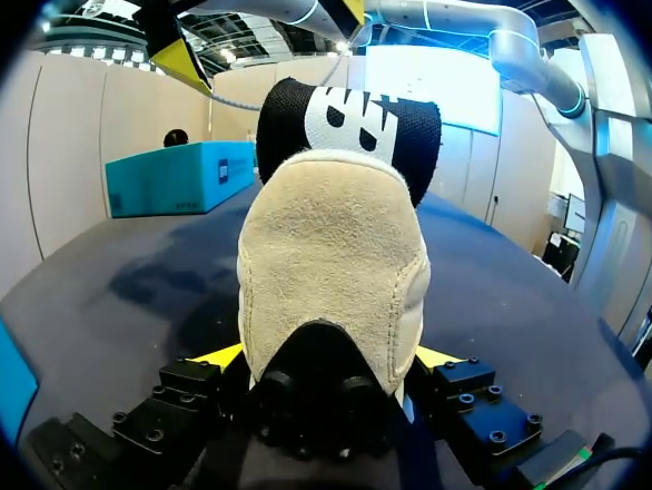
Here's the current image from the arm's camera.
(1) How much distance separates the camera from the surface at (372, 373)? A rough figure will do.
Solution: about 60 millimeters
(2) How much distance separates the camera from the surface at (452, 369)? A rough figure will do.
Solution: about 62 millimeters
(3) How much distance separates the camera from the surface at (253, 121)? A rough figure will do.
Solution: about 2272 millimeters
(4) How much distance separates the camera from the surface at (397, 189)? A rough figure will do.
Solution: about 61 millimeters
